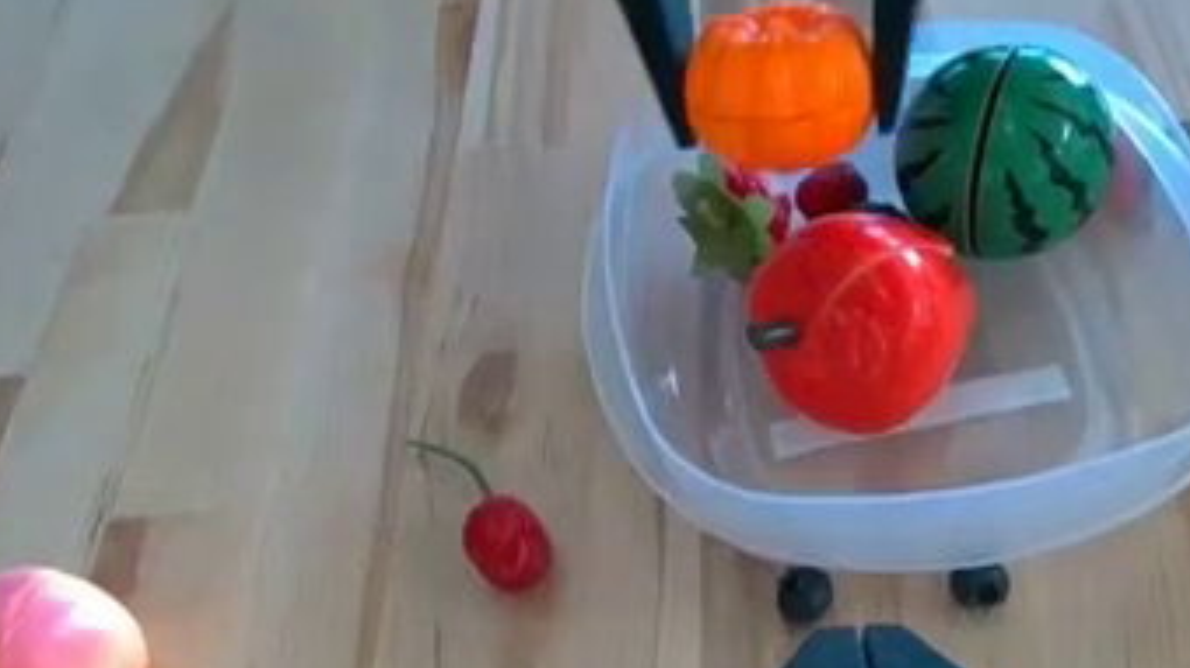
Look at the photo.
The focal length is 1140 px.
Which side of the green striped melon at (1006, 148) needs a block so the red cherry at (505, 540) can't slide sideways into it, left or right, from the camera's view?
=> left
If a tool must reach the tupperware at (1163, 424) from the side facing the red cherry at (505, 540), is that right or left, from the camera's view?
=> left
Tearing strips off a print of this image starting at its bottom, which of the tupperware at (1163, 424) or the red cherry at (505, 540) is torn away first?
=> the red cherry
